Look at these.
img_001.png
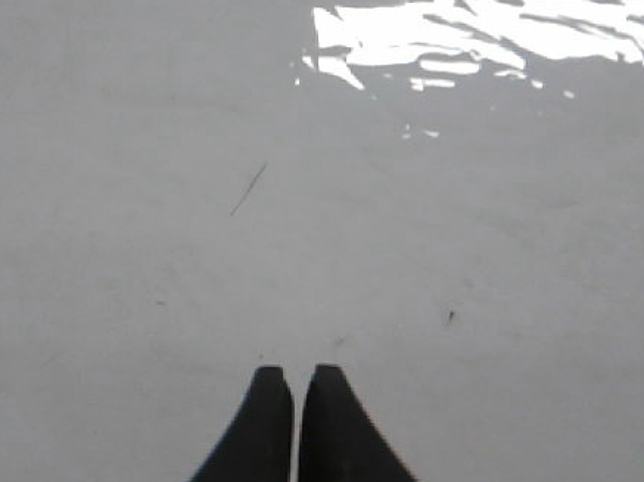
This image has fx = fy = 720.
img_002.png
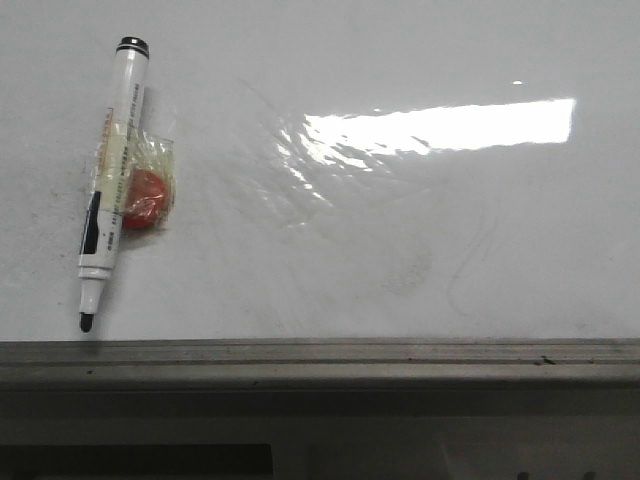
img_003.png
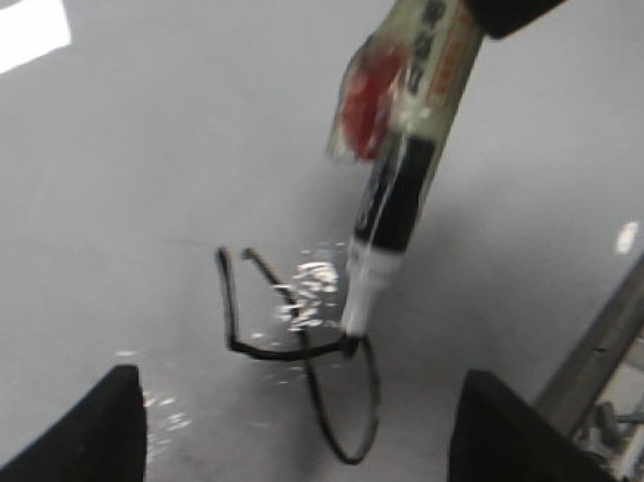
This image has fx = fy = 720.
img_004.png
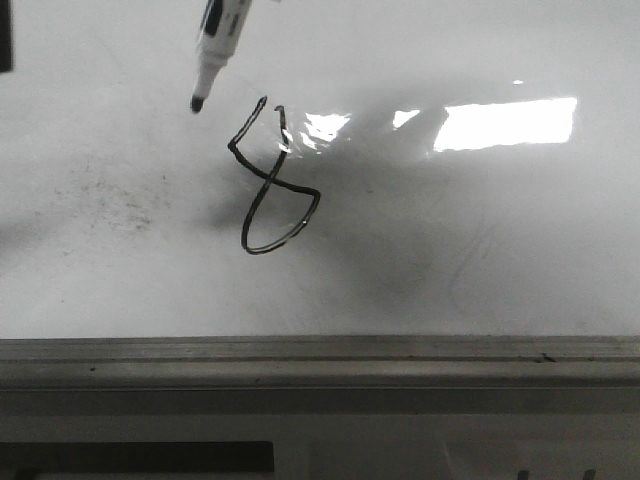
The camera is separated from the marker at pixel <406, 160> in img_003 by 165 mm.
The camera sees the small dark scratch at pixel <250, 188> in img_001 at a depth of 203 mm.
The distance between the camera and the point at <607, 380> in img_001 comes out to 205 mm.
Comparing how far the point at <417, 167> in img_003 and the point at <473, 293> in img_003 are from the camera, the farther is the point at <473, 293> in img_003.
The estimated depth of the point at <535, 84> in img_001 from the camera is 215 mm.
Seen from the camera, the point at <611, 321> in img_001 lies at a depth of 208 mm.
